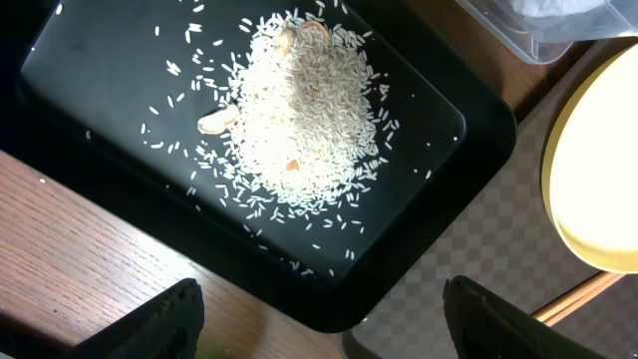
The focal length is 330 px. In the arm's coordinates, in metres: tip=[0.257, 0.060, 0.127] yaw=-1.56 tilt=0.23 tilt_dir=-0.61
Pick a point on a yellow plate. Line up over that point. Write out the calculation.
Yellow plate: pixel (590, 159)
Going straight down, the gripper lands at: (294, 177)
Gap right in the picture ≈ 0.225 m
Gap up in the picture ≈ 0.012 m
Picture right, in the arm's axes = (cos(yaw), sin(yaw)) = (cos(-1.56), sin(-1.56)) = (0.011, -1.000)
Picture up, in the arm's axes = (-sin(yaw), cos(yaw)) = (1.000, 0.011)
Move = gap right × picture right + gap up × picture up = 0.225 × (0.011, -1.000) + 0.012 × (1.000, 0.011) = (0.014, -0.225) m
Goal = tip + move = (0.257, 0.060) + (0.014, -0.225) = (0.271, -0.165) m
Distance to move = √(0.014² + (-0.225)²) = 0.225 m
Lined up before moving (within 0.02 m)? 0.225 ≥ 0.02, so no
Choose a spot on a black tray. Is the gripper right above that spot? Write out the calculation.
Black tray: pixel (92, 80)
Going straight down, the gripper lands at: (294, 177)
Gap right in the picture ≈ -0.121 m
Gap up in the picture ≈ 0.062 m
Picture right, in the arm's axes = (cos(yaw), sin(yaw)) = (cos(-1.56), sin(-1.56)) = (0.011, -1.000)
Picture up, in the arm's axes = (-sin(yaw), cos(yaw)) = (1.000, 0.011)
Move = gap right × picture right + gap up × picture up = -0.121 × (0.011, -1.000) + 0.062 × (1.000, 0.011) = (0.061, 0.122) m
Goal = tip + move = (0.257, 0.060) + (0.061, 0.122) = (0.318, 0.182) m
Distance to move = √(0.061² + 0.122²) = 0.136 m
Lined up (within 0.02 m)? 0.136 ≥ 0.02, so no
